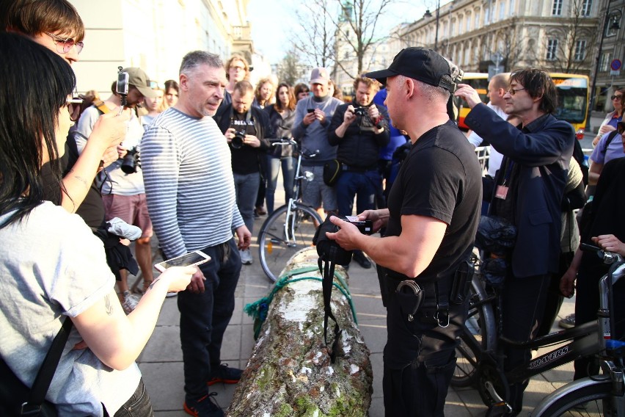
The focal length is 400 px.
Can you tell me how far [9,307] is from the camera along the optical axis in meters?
1.05

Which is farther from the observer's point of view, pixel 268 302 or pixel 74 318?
pixel 268 302

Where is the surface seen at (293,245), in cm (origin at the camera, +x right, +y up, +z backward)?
(-23, -46, -492)

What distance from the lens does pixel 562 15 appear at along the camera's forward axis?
47.7m

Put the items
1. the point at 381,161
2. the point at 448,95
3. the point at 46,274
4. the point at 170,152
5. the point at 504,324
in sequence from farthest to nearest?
1. the point at 381,161
2. the point at 504,324
3. the point at 170,152
4. the point at 448,95
5. the point at 46,274

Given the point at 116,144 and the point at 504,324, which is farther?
the point at 504,324

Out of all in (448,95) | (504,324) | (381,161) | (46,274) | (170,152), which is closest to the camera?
(46,274)

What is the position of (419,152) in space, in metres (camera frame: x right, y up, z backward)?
(0.45, 0.23, -1.66)

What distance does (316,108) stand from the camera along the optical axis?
538cm

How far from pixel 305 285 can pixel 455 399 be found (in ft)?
4.50

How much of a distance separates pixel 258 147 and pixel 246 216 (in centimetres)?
86

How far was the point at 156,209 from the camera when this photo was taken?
2.27 m

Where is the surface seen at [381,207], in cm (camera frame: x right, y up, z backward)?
(92, 1, -533)

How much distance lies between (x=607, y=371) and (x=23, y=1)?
10.6 ft

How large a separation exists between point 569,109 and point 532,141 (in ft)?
60.3

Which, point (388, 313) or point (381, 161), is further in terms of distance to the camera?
point (381, 161)

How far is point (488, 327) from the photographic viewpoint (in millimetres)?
2713

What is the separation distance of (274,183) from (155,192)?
12.7 ft

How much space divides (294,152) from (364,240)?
12.9 feet

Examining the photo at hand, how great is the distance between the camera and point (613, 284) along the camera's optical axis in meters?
2.20

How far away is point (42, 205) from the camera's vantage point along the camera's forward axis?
41.8 inches

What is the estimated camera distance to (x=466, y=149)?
1.71m

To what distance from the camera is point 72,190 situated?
169 cm
